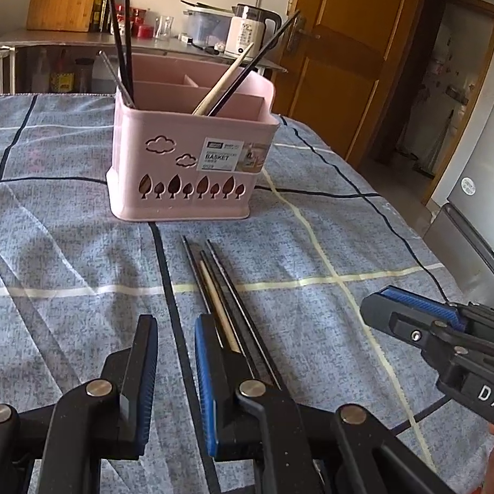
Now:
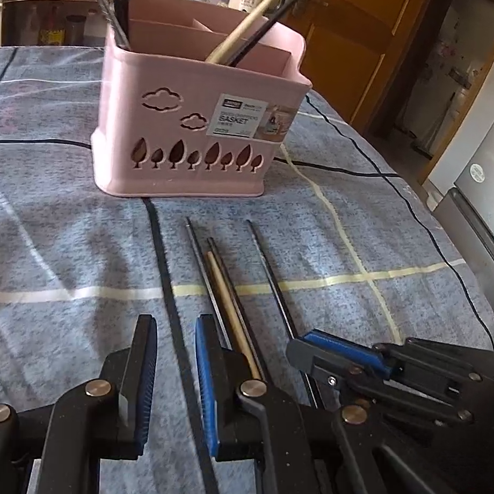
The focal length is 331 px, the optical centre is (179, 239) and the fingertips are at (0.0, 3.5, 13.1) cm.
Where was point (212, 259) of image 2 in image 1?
[203, 266]
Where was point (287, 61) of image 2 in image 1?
[261, 105]
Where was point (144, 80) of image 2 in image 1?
[146, 131]
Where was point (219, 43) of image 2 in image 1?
[204, 96]
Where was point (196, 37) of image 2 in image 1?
[186, 93]
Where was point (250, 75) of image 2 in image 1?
[228, 122]
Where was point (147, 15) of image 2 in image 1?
[147, 76]
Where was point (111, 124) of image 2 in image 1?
[122, 165]
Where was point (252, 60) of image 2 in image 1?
[231, 108]
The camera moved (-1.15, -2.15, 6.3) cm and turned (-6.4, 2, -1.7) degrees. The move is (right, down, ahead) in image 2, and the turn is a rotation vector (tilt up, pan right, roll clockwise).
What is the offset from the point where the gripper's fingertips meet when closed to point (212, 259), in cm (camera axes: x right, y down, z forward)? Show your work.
In image 1: (203, 266)
Lens distortion: small
With the camera's turn undone = (203, 266) rotated by (6.4, -2, 1.7) degrees = (191, 229)
Parallax in y = 229 − 259 = -30 px
Pixels from centre = 229 − 239 = -10 px
Depth = (focal length × move down − pixels from centre × move ahead) ÷ parallax = (331 × (-2.15) − (-10) × 6.3) ÷ (-30) = (-711.65 − (-63)) ÷ (-30) = -648.65 ÷ (-30) = 21.6 cm
Right of the camera = (x − centre x) × depth ÷ focal length = (212 − 179) × 21.6 ÷ 331 = 2.2 cm
Down from the camera = (y − centre y) × depth ÷ focal length = (259 − 239) × 21.6 ÷ 331 = 1.3 cm
Offset = (right, down, depth) − fingertips = (2.2, 1.3, 21.6) − (0.0, 3.5, 13.1) = (2.2, -2.2, 8.5) cm
Between the fingers? no
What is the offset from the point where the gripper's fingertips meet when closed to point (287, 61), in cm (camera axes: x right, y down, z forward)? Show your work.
In image 1: (261, 105)
Lens distortion: too large to triangulate
Depth by eye ≈ 23.7 cm
Right of the camera ≈ 9.0 cm
Down from the camera ≈ -14.8 cm
Offset = (right, down, depth) − fingertips = (9.0, -14.8, 23.7) − (0.0, 3.5, 13.1) = (9.0, -18.3, 10.6) cm
Between the fingers? no
